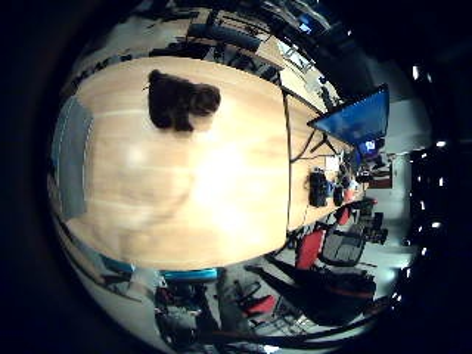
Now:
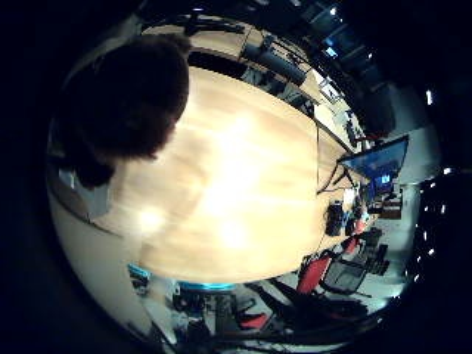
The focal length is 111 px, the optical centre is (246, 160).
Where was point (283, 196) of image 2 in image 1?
[246, 165]
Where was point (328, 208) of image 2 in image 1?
[308, 177]
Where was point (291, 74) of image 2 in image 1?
[245, 42]
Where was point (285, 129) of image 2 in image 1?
[241, 95]
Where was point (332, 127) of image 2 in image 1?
[304, 94]
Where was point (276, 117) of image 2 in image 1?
[230, 85]
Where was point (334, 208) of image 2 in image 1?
[315, 177]
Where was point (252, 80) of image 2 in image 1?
[221, 61]
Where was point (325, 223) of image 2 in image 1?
[307, 193]
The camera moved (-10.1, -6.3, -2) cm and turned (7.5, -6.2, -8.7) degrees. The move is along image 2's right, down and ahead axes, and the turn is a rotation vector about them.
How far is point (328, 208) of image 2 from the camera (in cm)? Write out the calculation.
In image 1: (308, 177)
Lens distortion: too large to triangulate
Depth: about 52.8 cm
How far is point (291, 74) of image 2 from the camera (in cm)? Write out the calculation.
In image 1: (245, 42)
Lens distortion: too large to triangulate
Depth: about 37.4 cm
